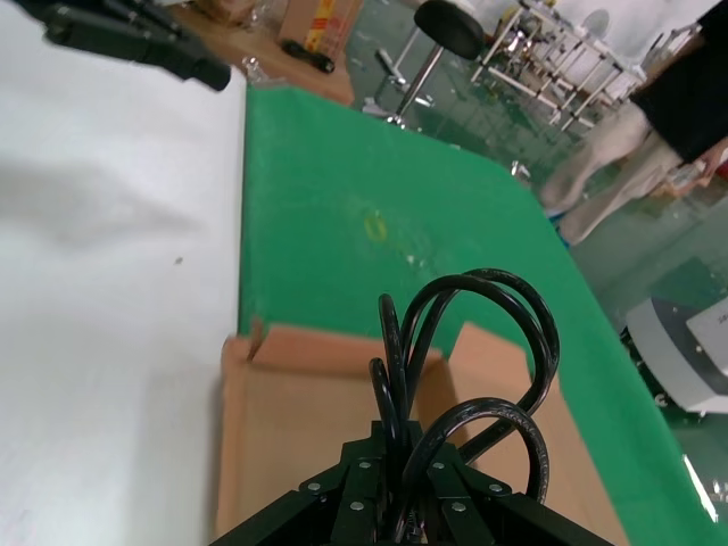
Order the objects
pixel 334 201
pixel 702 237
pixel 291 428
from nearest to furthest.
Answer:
pixel 291 428
pixel 334 201
pixel 702 237

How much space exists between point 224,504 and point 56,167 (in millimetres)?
361

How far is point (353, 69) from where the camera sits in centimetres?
298.3

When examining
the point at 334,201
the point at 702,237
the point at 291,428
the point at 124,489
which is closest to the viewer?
the point at 124,489

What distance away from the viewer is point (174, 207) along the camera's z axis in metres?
0.463

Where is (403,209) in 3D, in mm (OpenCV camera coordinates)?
(54, -96, 652)

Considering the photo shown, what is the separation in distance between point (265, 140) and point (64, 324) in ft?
1.169

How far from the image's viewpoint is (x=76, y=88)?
50.8 centimetres

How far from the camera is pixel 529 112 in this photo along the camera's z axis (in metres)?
4.275

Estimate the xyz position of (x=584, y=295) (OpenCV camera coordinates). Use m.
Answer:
(0.368, 0.033, 0.750)

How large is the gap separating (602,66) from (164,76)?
5046 mm

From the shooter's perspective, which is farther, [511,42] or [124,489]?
[511,42]

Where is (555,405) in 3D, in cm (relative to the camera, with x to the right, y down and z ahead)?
(23.1, 15.8, 54.1)

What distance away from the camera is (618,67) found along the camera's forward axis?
4.047 meters

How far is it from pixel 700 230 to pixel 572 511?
16.172 ft

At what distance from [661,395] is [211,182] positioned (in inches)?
87.82

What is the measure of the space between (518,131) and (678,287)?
5.715 feet

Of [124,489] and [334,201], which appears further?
[334,201]

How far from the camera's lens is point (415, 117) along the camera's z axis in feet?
9.986

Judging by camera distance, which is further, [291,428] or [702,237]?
[702,237]

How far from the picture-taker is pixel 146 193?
1.502 ft

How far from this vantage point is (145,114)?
0.534 m

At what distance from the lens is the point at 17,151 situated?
419mm
